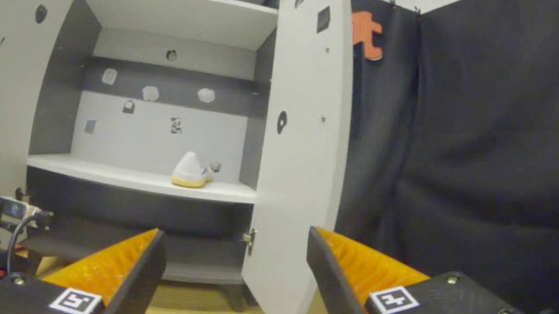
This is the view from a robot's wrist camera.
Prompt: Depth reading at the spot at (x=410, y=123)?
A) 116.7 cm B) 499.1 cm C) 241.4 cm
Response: A)

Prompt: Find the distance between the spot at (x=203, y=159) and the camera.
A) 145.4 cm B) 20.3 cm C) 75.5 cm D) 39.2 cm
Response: C)

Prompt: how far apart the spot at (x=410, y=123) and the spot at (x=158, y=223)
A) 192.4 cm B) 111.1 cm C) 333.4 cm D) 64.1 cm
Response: B)

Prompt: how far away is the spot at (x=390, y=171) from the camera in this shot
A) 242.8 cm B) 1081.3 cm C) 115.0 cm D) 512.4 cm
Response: C)

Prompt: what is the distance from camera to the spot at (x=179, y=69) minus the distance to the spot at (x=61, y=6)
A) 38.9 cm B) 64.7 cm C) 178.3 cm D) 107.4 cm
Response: A)

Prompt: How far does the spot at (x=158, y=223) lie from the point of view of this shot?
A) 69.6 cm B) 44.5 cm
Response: A)

